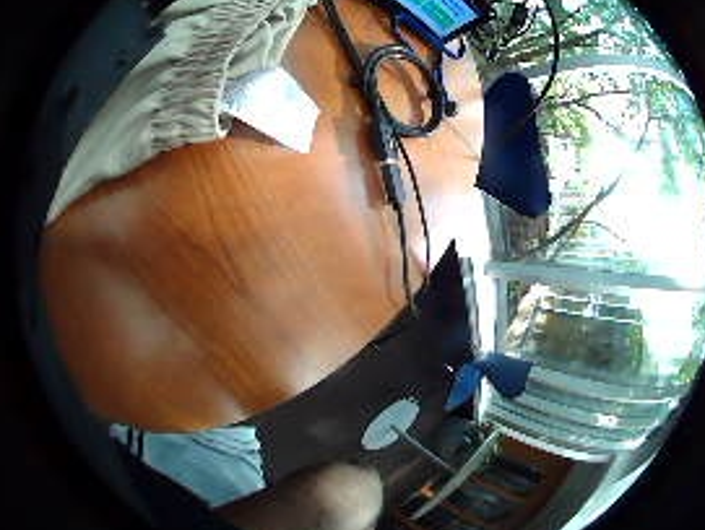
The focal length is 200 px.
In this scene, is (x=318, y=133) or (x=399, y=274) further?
(x=399, y=274)

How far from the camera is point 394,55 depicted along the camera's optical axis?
11.3cm

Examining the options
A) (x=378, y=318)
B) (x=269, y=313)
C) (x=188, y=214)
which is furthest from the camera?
(x=378, y=318)

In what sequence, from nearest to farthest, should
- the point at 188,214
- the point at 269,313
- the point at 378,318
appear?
the point at 188,214, the point at 269,313, the point at 378,318

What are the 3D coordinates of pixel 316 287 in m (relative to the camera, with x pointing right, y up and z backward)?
(-0.025, -0.016, -0.139)

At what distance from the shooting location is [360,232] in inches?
5.76

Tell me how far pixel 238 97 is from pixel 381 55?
0.427ft

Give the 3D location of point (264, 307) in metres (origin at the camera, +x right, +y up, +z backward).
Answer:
(-0.056, -0.029, -0.124)

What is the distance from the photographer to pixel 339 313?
0.152 meters

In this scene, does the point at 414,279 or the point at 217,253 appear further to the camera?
the point at 414,279

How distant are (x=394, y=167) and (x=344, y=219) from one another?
0.053m

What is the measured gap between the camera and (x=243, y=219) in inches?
4.19

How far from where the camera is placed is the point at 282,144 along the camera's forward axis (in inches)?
4.16

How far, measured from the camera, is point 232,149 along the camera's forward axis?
0.093 metres

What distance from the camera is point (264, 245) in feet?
0.380

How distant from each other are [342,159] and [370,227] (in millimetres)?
55

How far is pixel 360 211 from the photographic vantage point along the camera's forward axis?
0.143 meters

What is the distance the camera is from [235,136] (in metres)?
0.091

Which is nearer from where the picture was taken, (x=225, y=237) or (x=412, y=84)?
(x=225, y=237)

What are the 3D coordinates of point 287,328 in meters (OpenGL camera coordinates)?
(-0.044, -0.045, -0.134)

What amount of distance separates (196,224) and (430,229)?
18.8 centimetres

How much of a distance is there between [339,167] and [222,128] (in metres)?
0.078

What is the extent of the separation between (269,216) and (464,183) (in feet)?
0.703
